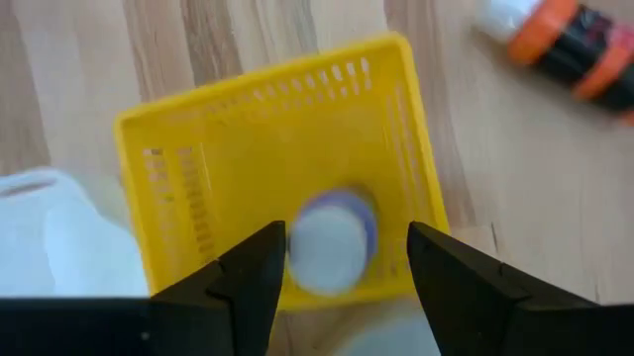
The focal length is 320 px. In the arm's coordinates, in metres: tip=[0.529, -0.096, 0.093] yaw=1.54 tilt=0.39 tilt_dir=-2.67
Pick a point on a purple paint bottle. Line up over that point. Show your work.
Purple paint bottle: pixel (332, 237)
Going straight down, the gripper lands at: (348, 234)
Offset right in the image ≈ -0.004 m
Offset up in the image ≈ 0.000 m
Image right, in the arm's axes = (cos(yaw), sin(yaw)) = (cos(1.54), sin(1.54)) = (0.031, 1.000)
Image up, in the arm's axes = (-sin(yaw), cos(yaw)) = (-1.000, 0.031)
Move = offset right × image right + offset up × image up = -0.004 × (0.031, 1.000) + 0.000 × (-1.000, 0.031) = (0.000, -0.004) m
Target = tip + move = (0.529, -0.096) + (0.000, -0.004) = (0.529, -0.100) m
Distance to move = √(0.000² + (-0.004)²) = 0.004 m
Lined up to begin with (within 0.02 m)? 0.004 < 0.02, so yes
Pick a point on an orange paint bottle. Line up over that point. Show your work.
Orange paint bottle: pixel (560, 40)
Going straight down, the gripper lands at: (348, 234)
Offset right in the image ≈ 0.093 m
Offset up in the image ≈ 0.084 m
Image right, in the arm's axes = (cos(yaw), sin(yaw)) = (cos(1.54), sin(1.54)) = (0.031, 1.000)
Image up, in the arm's axes = (-sin(yaw), cos(yaw)) = (-1.000, 0.031)
Move = offset right × image right + offset up × image up = 0.093 × (0.031, 1.000) + 0.084 × (-1.000, 0.031) = (-0.081, 0.096) m
Target = tip + move = (0.529, -0.096) + (-0.081, 0.096) = (0.448, 0.000) m
Distance to move = √((-0.081)² + 0.096²) = 0.126 m
Lined up to begin with (within 0.02 m)? 0.126 ≥ 0.02, so no
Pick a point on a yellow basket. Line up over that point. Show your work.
Yellow basket: pixel (169, 198)
Going straight down, the gripper lands at: (348, 234)
Offset right in the image ≈ -0.110 m
Offset up in the image ≈ 0.006 m
Image right, in the arm's axes = (cos(yaw), sin(yaw)) = (cos(1.54), sin(1.54)) = (0.031, 1.000)
Image up, in the arm's axes = (-sin(yaw), cos(yaw)) = (-1.000, 0.031)
Move = offset right × image right + offset up × image up = -0.110 × (0.031, 1.000) + 0.006 × (-1.000, 0.031) = (-0.009, -0.110) m
Target = tip + move = (0.529, -0.096) + (-0.009, -0.110) = (0.520, -0.206) m
Distance to move = √((-0.009)² + (-0.110)²) = 0.110 m
Lined up to begin with (within 0.02 m)? 0.110 ≥ 0.02, so no
